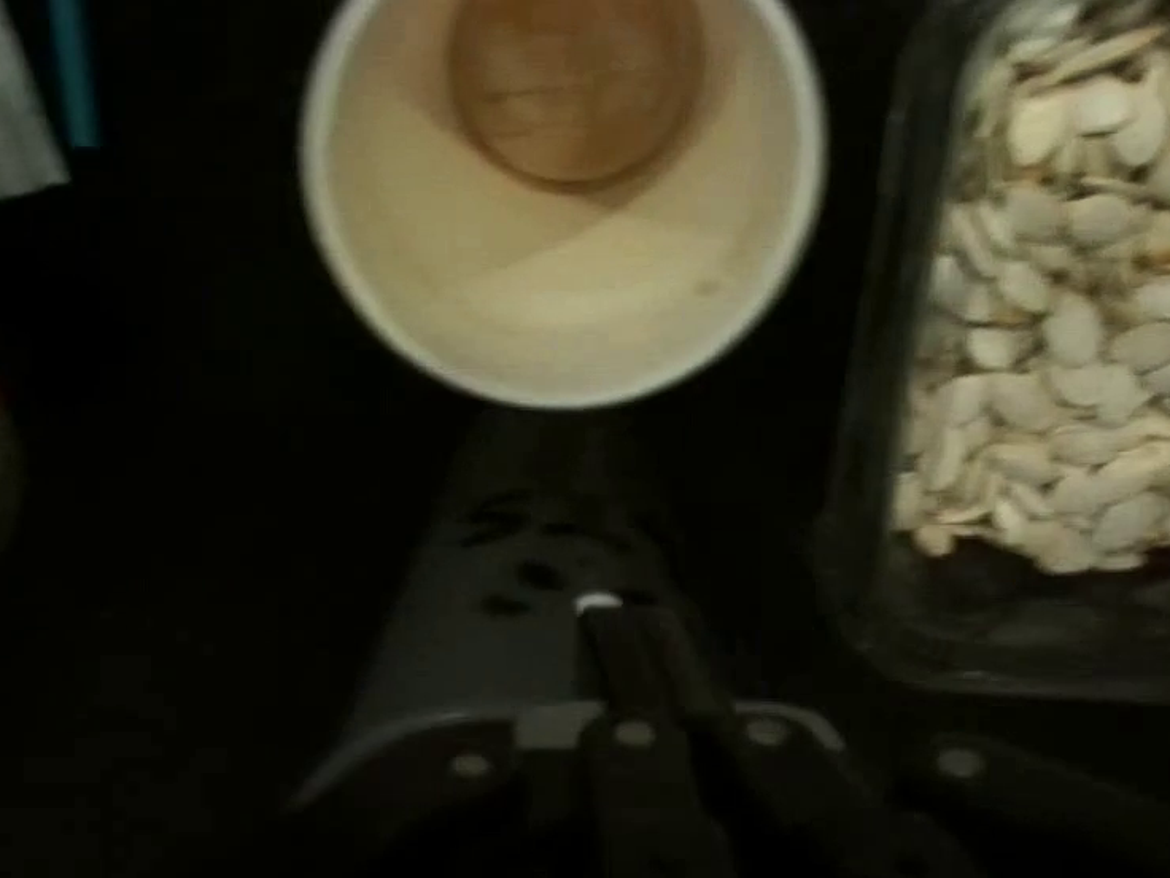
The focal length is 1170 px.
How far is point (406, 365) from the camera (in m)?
0.349
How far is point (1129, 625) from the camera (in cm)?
32.1
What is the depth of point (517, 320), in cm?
24.7
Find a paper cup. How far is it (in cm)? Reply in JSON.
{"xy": [557, 298], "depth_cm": 25.6}
